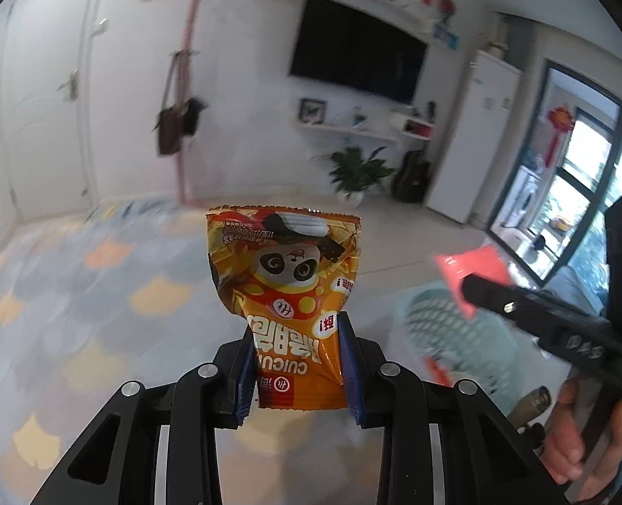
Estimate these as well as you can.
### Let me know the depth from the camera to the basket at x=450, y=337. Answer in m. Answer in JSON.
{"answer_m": 0.468}

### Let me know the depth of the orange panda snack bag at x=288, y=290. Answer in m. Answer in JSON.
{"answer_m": 0.110}

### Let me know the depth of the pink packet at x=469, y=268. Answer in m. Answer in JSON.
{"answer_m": 0.153}

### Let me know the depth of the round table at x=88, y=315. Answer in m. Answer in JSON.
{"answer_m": 0.164}

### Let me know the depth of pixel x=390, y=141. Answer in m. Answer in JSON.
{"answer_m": 1.999}

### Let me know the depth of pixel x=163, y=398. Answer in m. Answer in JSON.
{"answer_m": 0.067}

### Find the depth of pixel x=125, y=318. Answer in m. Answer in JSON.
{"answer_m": 0.178}

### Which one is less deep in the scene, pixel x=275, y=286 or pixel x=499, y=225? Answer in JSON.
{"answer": "pixel x=275, y=286"}

